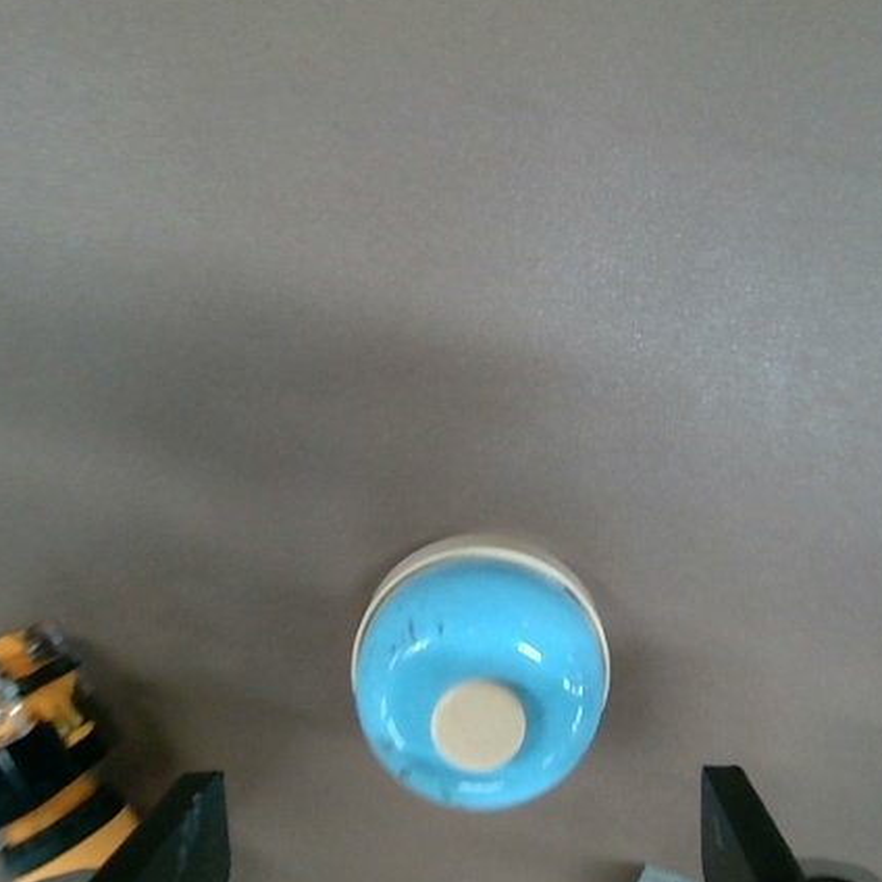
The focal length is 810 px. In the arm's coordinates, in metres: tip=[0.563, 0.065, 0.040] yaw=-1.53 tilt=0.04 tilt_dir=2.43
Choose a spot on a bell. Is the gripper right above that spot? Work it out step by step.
Bell: pixel (481, 677)
Going straight down, the gripper lands at: (465, 768)
Error right in the picture ≈ 0.003 m
Error up in the picture ≈ 0.018 m
Picture right, in the arm's axes = (cos(yaw), sin(yaw)) = (cos(-1.53), sin(-1.53)) = (0.041, -0.999)
Picture up, in the arm's axes = (-sin(yaw), cos(yaw)) = (0.999, 0.041)
Move = error right × picture right + error up × picture up = 0.003 × (0.041, -0.999) + 0.018 × (0.999, 0.041) = (0.018, -0.002) m
New position = tip + move = (0.563, 0.065) + (0.018, -0.002) = (0.581, 0.063) m
Distance to move = √(0.018² + (-0.002)²) = 0.018 m
Lined up (within 0.02 m)? 0.018 < 0.02, so yes
